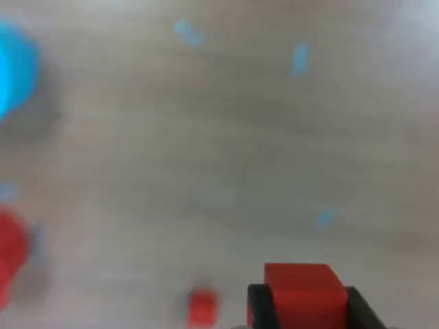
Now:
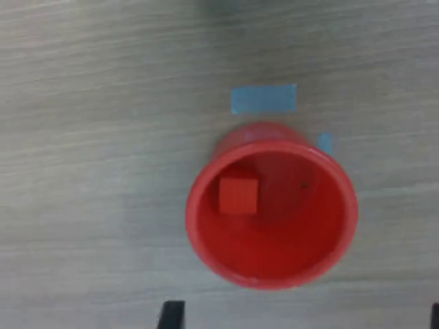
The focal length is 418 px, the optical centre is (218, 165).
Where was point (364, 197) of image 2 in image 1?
[60, 279]
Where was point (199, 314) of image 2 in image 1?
out of view
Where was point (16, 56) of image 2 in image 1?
out of view
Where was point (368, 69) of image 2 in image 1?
[64, 191]
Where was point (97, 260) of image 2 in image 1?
out of view
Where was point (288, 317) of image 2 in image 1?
out of view
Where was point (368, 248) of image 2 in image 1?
[62, 317]
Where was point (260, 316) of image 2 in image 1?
out of view
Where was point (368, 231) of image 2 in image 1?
[62, 305]
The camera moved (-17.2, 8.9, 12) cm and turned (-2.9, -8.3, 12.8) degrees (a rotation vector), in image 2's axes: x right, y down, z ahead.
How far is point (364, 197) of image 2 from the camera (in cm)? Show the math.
Same point in image 1: (60, 279)
Lens distortion: small
With the camera's turn undone = (60, 279) rotated by (2.9, 8.3, -12.8) degrees = (152, 277)
Disparity in x = 152 - 364 = -212 px
Pixels from centre = 152 - 218 = -66 px
Depth = (focal length * move right - pixels from centre * move ahead) / disparity = (418 * (-17.2) - (-66) * 12) / (-212) = (-7189.6 - (-792)) / (-212) = -6397.6 / (-212) = 30.2 cm
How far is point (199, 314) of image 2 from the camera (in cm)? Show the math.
Same point in image 1: out of view, so can't triangulate
Depth ~ 35.3 cm
